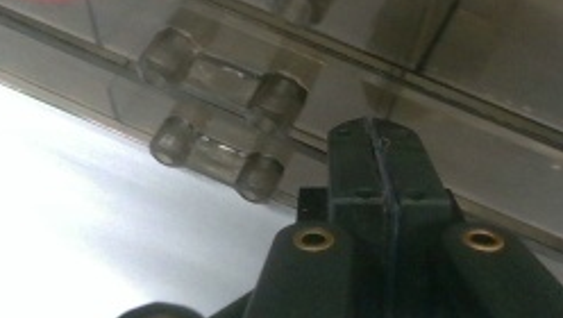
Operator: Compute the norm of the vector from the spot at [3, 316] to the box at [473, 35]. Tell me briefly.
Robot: Measured point to point, the spot at [3, 316] and the box at [473, 35] are 13.0 centimeters apart.
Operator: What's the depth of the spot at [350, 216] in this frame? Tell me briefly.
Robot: From the viewpoint of this photo, the spot at [350, 216] is 7.4 centimeters away.
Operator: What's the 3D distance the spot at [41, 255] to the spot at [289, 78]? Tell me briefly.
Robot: Taking depth into account, the spot at [41, 255] and the spot at [289, 78] are 8.7 centimeters apart.
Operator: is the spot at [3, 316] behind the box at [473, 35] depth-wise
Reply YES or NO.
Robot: YES
